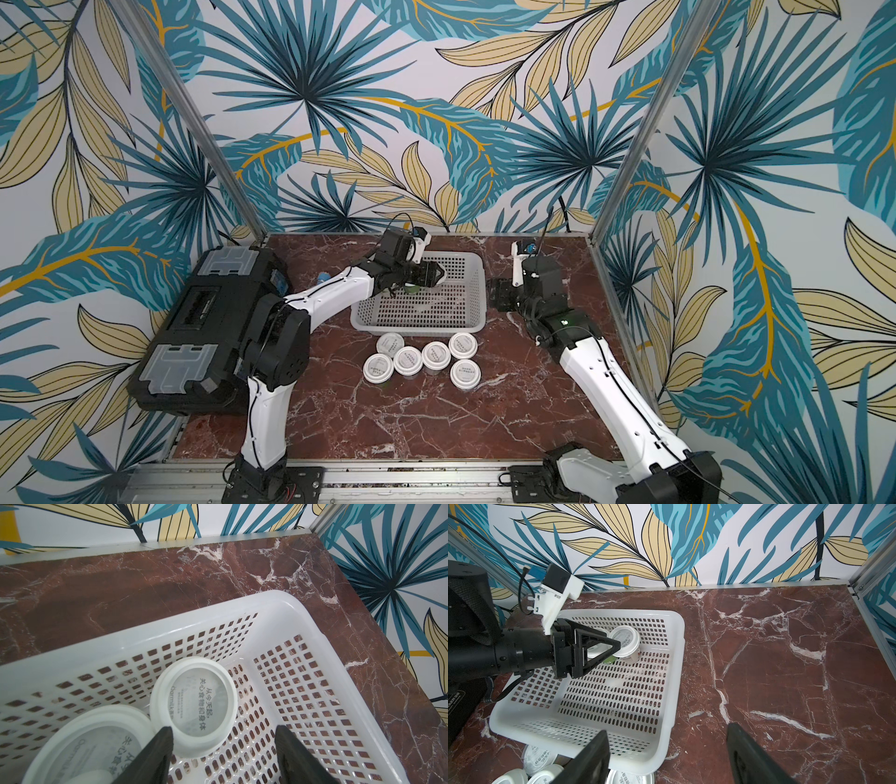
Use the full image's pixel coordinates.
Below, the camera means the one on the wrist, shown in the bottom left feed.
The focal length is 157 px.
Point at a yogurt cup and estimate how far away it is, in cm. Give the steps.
Pixel: (193, 705)
Endpoints: (166, 669), (223, 741)
Span in pixels = √((223 - 166)² + (741 - 669)²) = 92 px
True span ≈ 6.9 cm
Depth = focal length × true span / span in pixels = 157 × 6.9 / 92 = 11.8 cm
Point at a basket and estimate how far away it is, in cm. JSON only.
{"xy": [218, 616], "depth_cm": 13.3}
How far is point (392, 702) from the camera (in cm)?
34.0
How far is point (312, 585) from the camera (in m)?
0.379
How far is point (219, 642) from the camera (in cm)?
16.9
